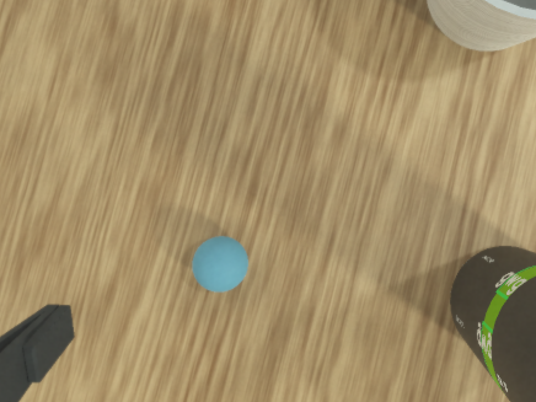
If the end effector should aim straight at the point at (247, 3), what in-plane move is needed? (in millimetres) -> 40 millimetres to the left and 67 millimetres up
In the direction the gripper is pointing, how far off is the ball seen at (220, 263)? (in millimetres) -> approx. 114 millimetres
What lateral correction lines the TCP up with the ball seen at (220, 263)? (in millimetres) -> 47 millimetres to the left
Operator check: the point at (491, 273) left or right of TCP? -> right
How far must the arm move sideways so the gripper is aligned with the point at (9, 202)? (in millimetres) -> 157 millimetres to the left
